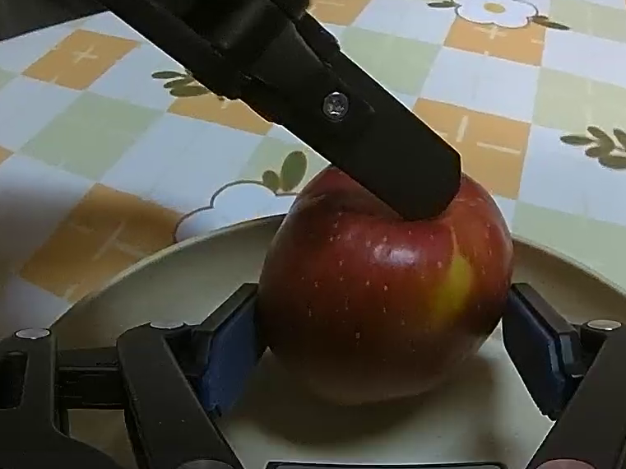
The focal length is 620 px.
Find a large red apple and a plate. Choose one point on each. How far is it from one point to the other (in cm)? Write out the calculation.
Large red apple: at (375, 302), depth ≈ 11.5 cm
Plate: at (480, 413), depth ≈ 16.0 cm
Difference in the image plane ≈ 5.2 cm
Depth difference = 16.0 - 11.5 = 4.5 cm
Straight-line distance = sqrt(difference in the image plane^2 + depth difference^2) = sqrt(5.2^2 + 4.5^2) = 6.9 cm
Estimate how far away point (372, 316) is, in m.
0.116
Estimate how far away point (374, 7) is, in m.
0.366
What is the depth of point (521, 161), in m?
0.256
